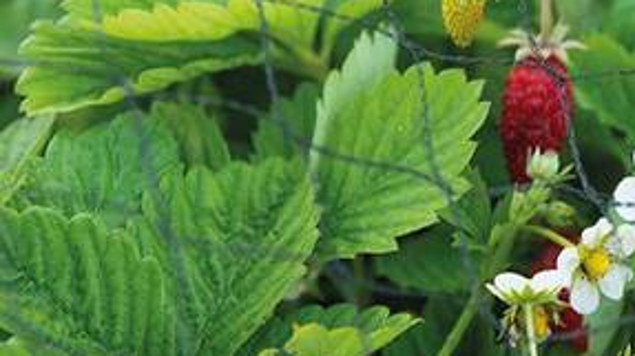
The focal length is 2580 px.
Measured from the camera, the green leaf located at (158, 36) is 38 cm away.
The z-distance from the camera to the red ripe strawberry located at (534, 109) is 37 cm.
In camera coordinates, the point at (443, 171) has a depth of 36 cm.
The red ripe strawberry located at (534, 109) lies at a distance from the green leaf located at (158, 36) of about 6 cm.
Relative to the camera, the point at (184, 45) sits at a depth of 39 cm.
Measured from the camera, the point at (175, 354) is 35 cm away.
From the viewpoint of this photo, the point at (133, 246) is 35 cm away.
